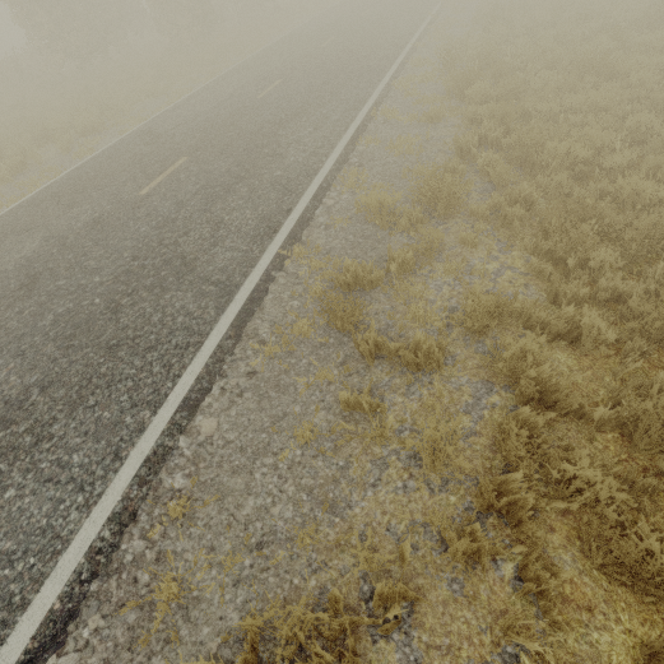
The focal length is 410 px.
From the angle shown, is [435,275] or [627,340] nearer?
[627,340]

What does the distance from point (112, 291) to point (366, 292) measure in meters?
3.74

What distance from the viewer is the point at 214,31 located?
22.0 meters

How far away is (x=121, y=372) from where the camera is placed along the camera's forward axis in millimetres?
4854

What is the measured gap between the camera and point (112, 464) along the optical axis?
4055mm

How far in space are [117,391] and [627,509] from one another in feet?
16.3

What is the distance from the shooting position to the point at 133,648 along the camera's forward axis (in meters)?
3.00

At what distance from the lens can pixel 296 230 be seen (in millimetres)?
6669

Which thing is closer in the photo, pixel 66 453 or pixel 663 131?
pixel 66 453

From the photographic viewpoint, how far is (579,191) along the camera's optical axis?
6.12 meters

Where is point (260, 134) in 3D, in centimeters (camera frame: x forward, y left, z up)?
(969, 174, 484)

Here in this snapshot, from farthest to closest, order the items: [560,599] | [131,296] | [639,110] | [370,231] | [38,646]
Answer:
[639,110] > [370,231] > [131,296] > [38,646] > [560,599]

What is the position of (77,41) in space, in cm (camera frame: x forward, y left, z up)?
(1875, 1219, 1393)

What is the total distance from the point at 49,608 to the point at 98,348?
9.28ft

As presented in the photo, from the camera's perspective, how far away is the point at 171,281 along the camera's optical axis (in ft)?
19.7

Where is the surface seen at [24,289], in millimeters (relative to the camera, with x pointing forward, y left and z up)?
(6364, 4832, 678)

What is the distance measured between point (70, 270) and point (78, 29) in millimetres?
19638

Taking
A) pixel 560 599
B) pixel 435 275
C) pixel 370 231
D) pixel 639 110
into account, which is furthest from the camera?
pixel 639 110

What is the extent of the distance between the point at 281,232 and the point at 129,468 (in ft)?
13.4

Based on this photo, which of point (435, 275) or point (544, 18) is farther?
point (544, 18)

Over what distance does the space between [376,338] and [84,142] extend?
12.7 m

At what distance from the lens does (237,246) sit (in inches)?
253

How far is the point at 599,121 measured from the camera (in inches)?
298
